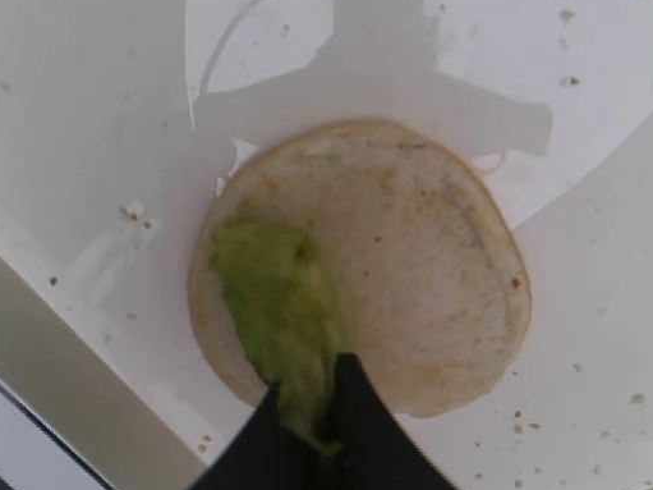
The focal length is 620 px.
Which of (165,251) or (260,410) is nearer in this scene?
(260,410)

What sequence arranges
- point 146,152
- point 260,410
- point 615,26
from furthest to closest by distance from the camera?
1. point 146,152
2. point 615,26
3. point 260,410

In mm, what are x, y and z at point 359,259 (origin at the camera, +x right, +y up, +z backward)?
(8, -4, -159)

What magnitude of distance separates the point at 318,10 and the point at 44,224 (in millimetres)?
96

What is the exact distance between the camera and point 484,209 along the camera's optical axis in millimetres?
151

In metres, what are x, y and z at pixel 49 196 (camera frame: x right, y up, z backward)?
(-0.076, 0.013, -0.171)

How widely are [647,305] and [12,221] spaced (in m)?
0.178

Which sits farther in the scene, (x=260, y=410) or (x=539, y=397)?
(x=539, y=397)

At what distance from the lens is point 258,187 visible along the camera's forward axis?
0.153 m

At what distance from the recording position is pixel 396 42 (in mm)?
147

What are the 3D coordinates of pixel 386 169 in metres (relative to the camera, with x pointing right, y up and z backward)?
(0.015, 0.018, -0.150)

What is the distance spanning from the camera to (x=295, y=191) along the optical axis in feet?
0.503

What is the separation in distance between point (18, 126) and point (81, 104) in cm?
1.9

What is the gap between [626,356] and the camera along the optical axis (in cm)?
18.1

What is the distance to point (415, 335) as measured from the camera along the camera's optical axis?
168 millimetres

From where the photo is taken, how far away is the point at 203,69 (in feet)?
0.502

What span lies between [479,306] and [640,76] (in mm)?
67

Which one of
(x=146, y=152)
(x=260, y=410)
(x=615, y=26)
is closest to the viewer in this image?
(x=260, y=410)

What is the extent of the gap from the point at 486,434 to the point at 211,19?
145 millimetres

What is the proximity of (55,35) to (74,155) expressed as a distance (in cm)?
3.1

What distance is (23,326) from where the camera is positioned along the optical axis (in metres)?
0.180

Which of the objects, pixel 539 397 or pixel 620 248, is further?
pixel 539 397

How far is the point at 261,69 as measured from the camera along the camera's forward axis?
0.498 feet
